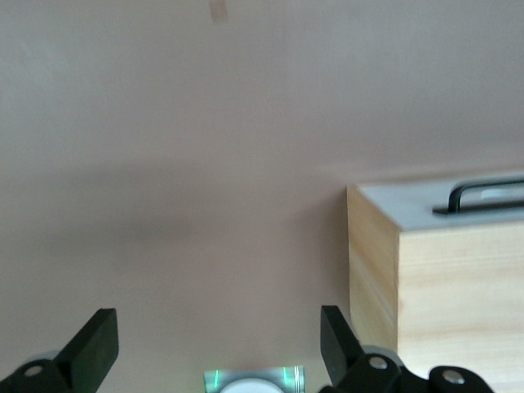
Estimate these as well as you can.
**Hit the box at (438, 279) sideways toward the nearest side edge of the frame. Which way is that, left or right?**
Right

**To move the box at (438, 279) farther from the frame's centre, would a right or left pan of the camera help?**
Left

